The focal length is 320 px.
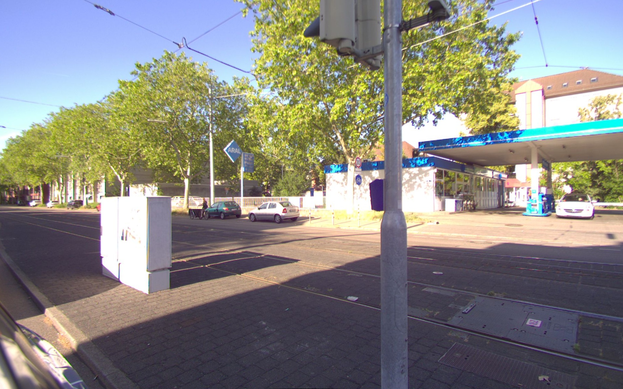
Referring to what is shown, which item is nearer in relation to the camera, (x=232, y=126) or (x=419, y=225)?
(x=419, y=225)

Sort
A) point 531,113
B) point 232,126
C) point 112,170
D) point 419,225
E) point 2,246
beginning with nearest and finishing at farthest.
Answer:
point 2,246 < point 419,225 < point 232,126 < point 112,170 < point 531,113

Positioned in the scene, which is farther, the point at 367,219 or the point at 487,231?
the point at 367,219

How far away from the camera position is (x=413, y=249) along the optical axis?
28.4ft

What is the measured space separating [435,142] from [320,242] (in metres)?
15.9

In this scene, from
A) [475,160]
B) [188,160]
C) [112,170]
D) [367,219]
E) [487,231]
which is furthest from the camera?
[112,170]

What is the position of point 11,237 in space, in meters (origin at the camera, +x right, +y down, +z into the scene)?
(-11.59, 1.69, 12.72)

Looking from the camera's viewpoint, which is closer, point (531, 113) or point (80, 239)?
point (80, 239)

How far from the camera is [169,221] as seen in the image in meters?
4.90

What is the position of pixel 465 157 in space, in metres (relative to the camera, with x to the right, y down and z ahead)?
(13.18, -2.92, 26.94)

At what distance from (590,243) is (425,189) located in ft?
40.8

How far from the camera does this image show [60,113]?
5028 centimetres

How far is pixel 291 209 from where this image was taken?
2136 cm

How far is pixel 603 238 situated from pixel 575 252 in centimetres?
482

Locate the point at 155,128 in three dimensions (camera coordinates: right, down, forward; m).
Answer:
(-14.73, -6.14, 31.62)

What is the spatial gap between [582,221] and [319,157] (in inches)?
1891

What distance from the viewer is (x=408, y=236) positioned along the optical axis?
517 inches

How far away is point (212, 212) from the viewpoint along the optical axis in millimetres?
26730

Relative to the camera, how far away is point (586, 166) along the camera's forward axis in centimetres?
4280

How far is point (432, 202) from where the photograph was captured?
74.6 ft

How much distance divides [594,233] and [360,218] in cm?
1118

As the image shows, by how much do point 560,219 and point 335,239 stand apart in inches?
613

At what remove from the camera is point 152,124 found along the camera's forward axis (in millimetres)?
29762
